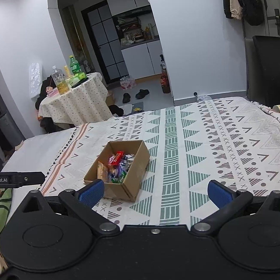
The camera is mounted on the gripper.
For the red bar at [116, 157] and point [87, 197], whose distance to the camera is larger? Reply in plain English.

Between the red bar at [116, 157] and point [87, 197], the object deeper in the scene is the red bar at [116, 157].

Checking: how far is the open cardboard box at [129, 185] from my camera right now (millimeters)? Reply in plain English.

Along the camera's viewing axis, the open cardboard box at [129, 185] is 454 mm out.

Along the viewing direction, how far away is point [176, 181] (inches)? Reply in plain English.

Measured from the camera, point [176, 181] is 19.5 in away.

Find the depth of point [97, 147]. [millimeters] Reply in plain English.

The depth of point [97, 147] is 816 mm.

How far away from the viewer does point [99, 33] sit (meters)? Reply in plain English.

The distance between the lens and point [99, 33] is 2.878 m.

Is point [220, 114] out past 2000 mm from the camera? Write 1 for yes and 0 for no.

0

